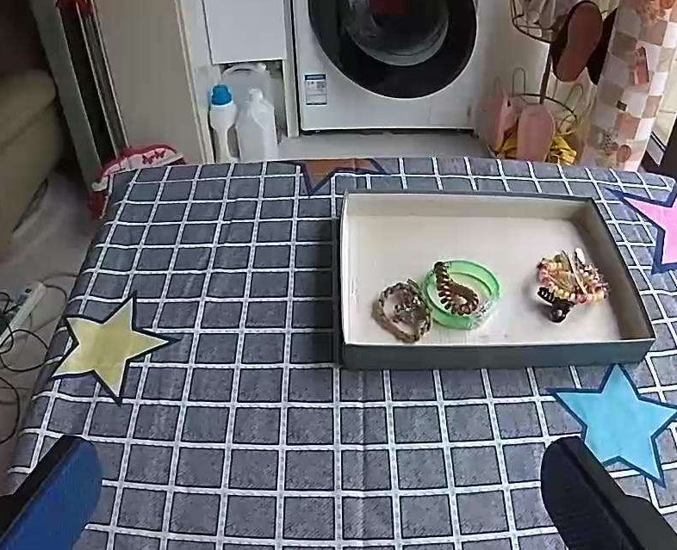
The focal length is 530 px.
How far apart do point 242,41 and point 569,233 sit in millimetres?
1268

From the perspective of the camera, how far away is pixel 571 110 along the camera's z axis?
62.61 inches

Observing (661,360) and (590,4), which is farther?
(590,4)

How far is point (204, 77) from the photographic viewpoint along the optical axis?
55.54 inches

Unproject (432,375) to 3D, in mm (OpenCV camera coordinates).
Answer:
(81, 86, 444)

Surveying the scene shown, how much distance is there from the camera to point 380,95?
5.288 feet

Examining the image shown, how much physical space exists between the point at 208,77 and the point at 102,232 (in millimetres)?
1046

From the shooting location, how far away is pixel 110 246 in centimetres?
56.5

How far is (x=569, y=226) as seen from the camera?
57.8 centimetres

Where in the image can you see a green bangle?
[460,293]

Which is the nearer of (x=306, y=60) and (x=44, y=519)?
(x=44, y=519)

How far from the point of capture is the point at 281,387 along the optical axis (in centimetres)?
43.9

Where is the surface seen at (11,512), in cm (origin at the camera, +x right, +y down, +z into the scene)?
(-5.5, 4.0, 7.1)

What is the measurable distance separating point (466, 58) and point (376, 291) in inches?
39.85

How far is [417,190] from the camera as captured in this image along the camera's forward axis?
0.58 metres

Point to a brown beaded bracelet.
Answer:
(402, 311)

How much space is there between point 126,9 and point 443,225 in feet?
3.22

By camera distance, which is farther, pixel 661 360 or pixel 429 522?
pixel 661 360

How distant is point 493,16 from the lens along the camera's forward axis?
4.635ft

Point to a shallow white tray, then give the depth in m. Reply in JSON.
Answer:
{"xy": [488, 207], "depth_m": 0.581}
